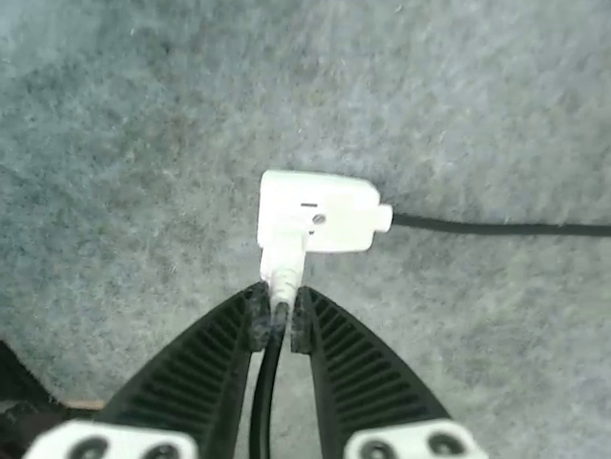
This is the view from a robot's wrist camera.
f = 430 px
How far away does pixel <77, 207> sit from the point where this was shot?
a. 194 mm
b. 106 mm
a
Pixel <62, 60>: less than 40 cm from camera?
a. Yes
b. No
a
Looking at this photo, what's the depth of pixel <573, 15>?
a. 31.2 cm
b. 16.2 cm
b
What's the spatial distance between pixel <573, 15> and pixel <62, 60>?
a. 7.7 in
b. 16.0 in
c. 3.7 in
a
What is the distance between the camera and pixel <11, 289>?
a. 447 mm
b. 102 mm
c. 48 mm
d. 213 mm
d
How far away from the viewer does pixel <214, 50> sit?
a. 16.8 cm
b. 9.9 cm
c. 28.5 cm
a
